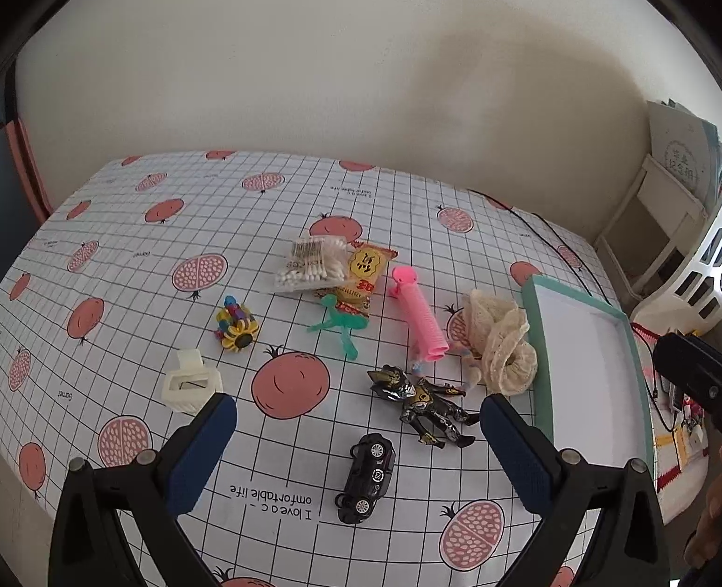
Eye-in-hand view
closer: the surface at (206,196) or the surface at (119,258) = The surface at (119,258).
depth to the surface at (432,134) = 20.6 inches.
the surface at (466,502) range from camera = 6.9 inches.
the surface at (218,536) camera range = 5.3 inches.
